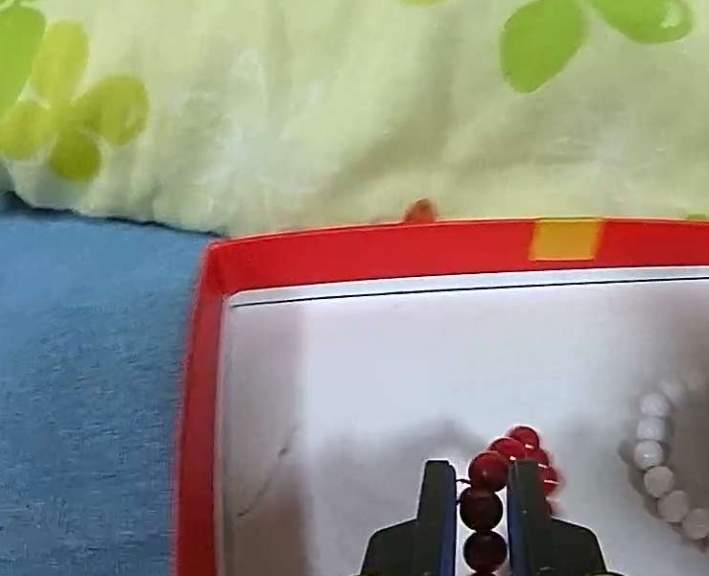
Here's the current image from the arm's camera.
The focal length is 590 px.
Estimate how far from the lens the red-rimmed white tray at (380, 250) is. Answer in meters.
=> 0.200 m.
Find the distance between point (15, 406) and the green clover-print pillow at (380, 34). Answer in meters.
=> 0.180 m.
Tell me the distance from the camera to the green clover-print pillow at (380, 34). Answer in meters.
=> 0.190 m.
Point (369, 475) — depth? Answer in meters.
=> 0.163 m.
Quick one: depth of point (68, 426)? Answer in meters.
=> 0.177 m.
